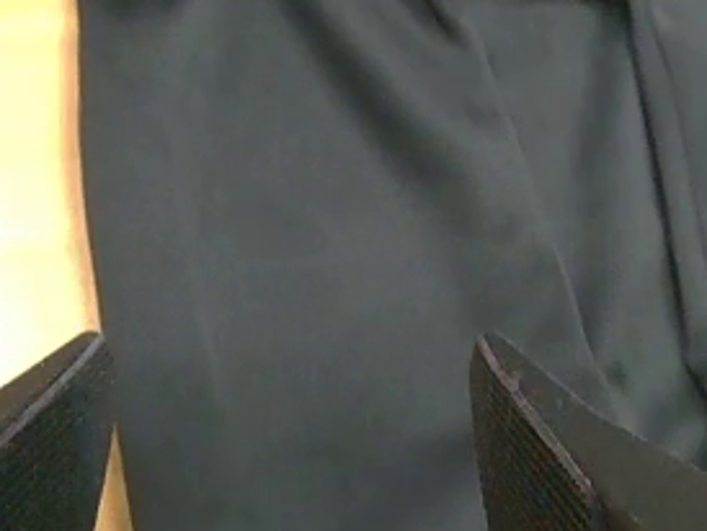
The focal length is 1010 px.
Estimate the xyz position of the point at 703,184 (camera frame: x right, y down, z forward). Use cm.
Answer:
(9.8, -2.3, 28.4)

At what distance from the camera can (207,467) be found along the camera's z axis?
0.23m

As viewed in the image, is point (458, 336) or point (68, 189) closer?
point (68, 189)

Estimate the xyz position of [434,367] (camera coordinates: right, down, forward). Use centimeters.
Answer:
(2.0, 2.5, 24.9)

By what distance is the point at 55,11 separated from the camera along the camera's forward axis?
0.755 ft

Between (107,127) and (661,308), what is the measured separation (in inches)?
6.02

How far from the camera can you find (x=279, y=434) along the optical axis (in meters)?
0.23

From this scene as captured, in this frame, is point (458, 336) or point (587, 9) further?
point (587, 9)

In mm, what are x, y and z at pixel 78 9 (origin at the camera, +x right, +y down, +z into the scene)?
(-64, -60, 231)

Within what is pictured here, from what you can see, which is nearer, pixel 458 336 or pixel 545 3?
pixel 458 336

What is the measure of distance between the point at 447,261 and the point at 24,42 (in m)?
0.11

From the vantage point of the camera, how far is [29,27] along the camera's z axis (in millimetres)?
228

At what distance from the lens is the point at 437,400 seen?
248 millimetres

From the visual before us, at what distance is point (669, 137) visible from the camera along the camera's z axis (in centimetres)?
28.2

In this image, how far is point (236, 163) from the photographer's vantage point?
0.24m

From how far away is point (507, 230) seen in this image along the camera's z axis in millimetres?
261

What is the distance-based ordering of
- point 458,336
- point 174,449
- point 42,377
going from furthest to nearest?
point 458,336
point 174,449
point 42,377

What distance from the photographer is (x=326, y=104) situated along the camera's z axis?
24.9 centimetres

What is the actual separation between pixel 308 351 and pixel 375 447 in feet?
0.09

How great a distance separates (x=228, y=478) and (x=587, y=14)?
0.16 meters

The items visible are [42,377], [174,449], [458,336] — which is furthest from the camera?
[458,336]

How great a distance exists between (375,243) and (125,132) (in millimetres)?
65

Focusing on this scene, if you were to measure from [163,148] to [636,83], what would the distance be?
0.444 ft
